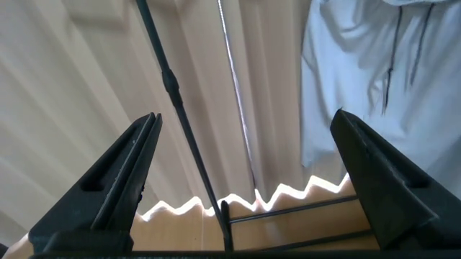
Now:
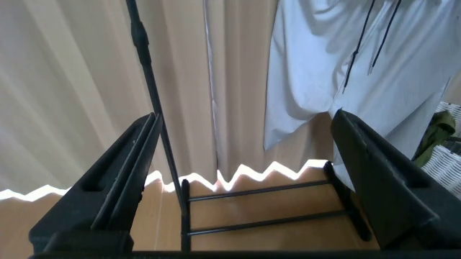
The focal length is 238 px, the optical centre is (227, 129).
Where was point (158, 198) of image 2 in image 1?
[199, 222]
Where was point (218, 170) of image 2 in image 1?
[256, 189]
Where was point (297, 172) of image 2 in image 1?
[337, 185]
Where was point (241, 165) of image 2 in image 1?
[280, 184]
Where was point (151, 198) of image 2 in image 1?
[193, 223]
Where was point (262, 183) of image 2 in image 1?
[304, 200]
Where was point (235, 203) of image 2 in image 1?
[276, 223]
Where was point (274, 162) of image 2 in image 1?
[313, 176]
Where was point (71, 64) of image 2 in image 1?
[113, 107]
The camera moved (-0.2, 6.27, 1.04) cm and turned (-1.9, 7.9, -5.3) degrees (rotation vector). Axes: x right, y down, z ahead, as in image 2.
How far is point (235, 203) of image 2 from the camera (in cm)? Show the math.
In image 1: (276, 223)
Lens distortion: small
Corrected for the turn = (276, 223) rotated by (1.9, -7.9, 5.3) degrees = (234, 215)
Parallax in y = 215 - 203 = 12 px
Pixels from centre = 215 - 129 = 86 px
Depth = (focal length * move down - pixels from centre * move ahead) / parallax = (238 * 6.27 - 86 * 1.04) / 12 = (1492.26 - 89.44) / 12 = 1402.82 / 12 = 116.9 cm
